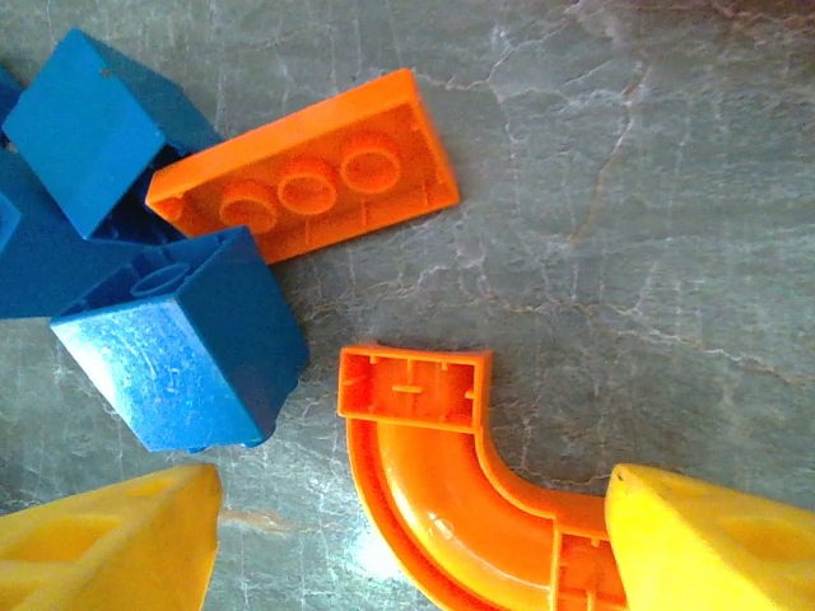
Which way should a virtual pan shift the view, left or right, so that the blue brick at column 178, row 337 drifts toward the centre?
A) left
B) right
A
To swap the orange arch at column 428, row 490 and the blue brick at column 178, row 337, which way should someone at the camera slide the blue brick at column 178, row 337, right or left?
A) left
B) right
B
